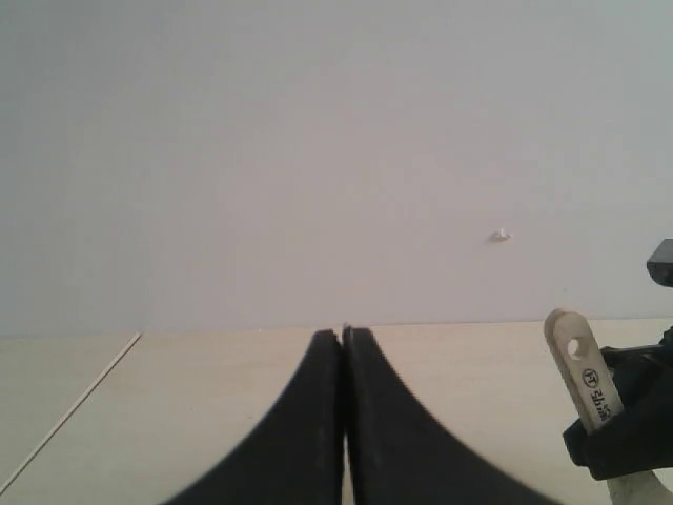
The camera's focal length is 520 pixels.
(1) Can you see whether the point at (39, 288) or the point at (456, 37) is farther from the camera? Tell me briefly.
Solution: The point at (39, 288) is deeper.
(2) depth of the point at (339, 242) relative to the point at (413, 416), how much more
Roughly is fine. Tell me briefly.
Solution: About 615mm.
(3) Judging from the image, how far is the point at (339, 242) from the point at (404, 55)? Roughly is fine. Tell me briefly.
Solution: That's roughly 250mm.
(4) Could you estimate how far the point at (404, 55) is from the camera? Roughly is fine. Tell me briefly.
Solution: I'd say 599mm.
